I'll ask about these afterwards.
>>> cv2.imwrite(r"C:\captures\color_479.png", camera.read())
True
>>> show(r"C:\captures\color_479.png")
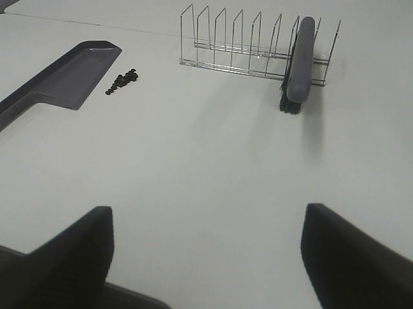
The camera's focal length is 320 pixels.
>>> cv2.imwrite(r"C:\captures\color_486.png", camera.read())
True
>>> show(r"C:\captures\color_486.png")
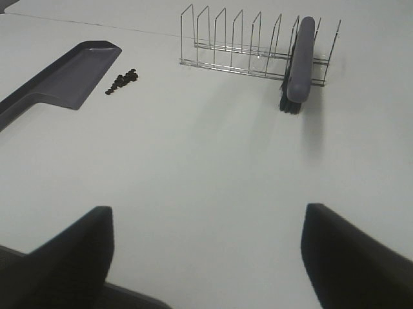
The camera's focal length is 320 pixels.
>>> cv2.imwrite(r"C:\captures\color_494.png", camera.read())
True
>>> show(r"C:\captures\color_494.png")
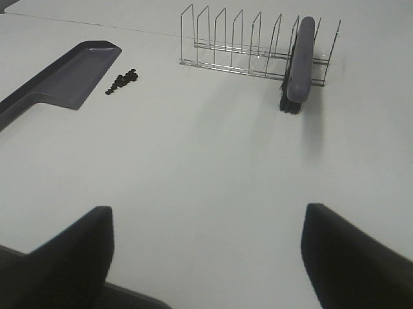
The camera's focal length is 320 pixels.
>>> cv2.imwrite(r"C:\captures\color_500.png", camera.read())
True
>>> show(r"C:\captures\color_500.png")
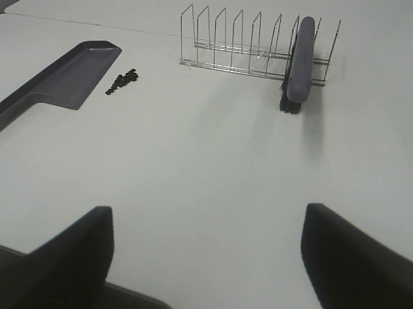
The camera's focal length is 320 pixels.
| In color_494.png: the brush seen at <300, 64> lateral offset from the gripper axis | 0.13 m to the right |
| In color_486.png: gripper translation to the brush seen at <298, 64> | 0.13 m to the right, 0.02 m up, 0.34 m forward |
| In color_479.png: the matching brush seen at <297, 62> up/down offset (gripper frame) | 0.02 m up |
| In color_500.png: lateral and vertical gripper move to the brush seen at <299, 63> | 0.13 m to the right, 0.02 m up |
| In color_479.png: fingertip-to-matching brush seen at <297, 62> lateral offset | 0.13 m to the right |
